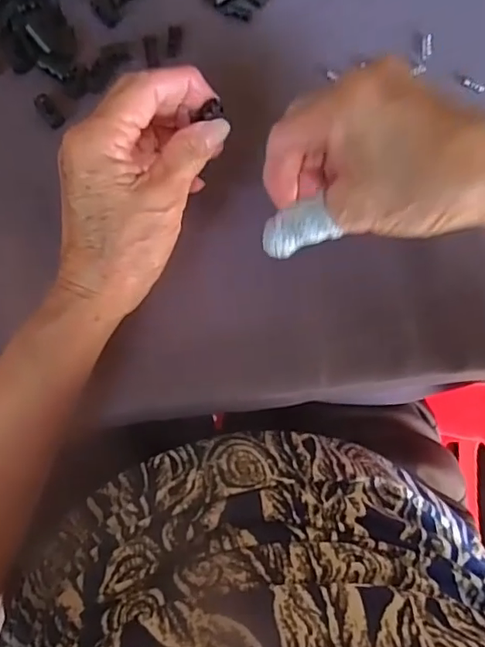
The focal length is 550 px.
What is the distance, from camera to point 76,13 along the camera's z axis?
0.345 m

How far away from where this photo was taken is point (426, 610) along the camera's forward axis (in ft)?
0.765

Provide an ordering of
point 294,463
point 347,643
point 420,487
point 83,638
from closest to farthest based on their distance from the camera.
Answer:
point 347,643 < point 83,638 < point 294,463 < point 420,487

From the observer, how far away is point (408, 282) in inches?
13.46

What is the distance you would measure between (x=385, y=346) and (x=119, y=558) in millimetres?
198

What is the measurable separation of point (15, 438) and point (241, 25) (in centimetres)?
28.1

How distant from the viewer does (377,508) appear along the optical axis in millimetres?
316

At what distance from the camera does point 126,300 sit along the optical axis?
10.97 inches

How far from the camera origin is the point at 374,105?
251 millimetres

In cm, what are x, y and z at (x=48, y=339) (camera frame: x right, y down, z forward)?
(-9.4, 0.8, 26.3)

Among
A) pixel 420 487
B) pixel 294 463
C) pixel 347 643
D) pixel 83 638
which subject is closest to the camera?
pixel 347 643

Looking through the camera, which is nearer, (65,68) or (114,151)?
(114,151)

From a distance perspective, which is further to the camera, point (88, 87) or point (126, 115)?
point (88, 87)

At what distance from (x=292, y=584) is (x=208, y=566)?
48 millimetres

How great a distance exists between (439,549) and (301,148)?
0.770ft

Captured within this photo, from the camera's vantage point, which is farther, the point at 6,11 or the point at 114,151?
the point at 6,11

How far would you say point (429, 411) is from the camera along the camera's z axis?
467 millimetres

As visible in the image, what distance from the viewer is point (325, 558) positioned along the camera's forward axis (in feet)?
0.864

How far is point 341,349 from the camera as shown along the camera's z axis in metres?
0.334

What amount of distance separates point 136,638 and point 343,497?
14.1 centimetres

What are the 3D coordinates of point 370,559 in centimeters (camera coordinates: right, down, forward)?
(6.2, 11.5, 26.0)

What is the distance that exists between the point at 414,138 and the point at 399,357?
0.138 meters

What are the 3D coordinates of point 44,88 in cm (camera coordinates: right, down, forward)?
(-11.7, -13.7, 33.5)
